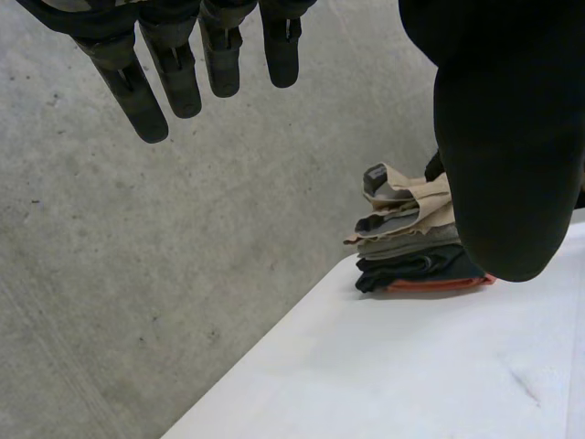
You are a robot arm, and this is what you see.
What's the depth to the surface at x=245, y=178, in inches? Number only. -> 32.3
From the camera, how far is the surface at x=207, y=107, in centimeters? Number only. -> 78.9
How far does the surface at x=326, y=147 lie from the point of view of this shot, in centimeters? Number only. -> 104.0
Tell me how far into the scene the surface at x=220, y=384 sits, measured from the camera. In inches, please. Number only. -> 25.7
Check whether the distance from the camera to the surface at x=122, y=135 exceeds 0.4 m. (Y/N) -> Y
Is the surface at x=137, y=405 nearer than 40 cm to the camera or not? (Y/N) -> N
